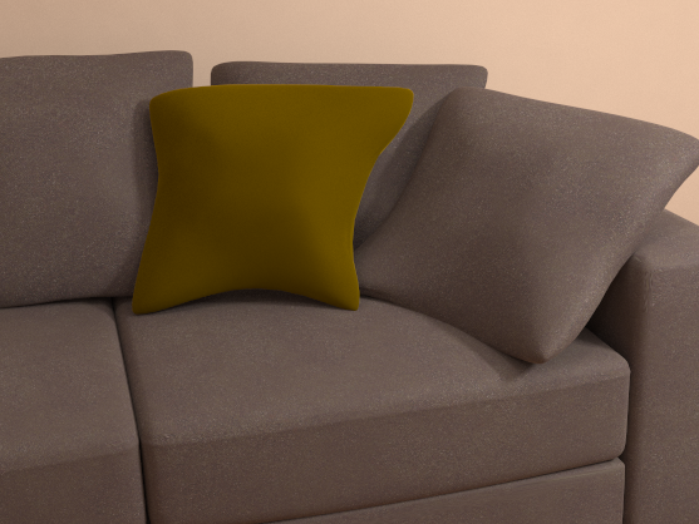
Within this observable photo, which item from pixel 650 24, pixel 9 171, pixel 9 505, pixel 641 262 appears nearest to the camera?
pixel 9 505

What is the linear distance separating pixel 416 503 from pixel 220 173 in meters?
0.86

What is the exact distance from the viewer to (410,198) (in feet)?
8.69

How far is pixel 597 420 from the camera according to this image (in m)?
2.33

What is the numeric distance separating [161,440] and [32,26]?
1.58 m

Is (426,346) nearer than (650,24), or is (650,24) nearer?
(426,346)

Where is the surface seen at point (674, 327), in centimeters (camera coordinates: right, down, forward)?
(68, 14, 232)

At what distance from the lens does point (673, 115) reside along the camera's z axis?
3.81 metres

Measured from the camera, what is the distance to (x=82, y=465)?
6.75ft

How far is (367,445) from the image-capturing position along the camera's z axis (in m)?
2.20

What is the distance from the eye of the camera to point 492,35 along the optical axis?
355 centimetres

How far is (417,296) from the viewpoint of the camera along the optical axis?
2.51 metres

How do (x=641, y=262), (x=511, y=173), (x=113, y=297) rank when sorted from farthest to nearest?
1. (x=113, y=297)
2. (x=511, y=173)
3. (x=641, y=262)

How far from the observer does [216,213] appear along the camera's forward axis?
2.54 metres

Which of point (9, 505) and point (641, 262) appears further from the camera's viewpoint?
point (641, 262)

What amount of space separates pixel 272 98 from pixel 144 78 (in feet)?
1.23

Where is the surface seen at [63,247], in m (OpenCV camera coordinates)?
(-0.68, -0.03, 2.64)

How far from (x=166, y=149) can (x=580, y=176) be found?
98 centimetres

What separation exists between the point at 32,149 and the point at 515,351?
123 centimetres

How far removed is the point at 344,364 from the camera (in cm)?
229

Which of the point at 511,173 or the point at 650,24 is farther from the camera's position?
the point at 650,24

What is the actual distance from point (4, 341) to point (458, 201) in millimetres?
1050

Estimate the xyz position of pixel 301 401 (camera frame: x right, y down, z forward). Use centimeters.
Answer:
(-9, 27, 217)
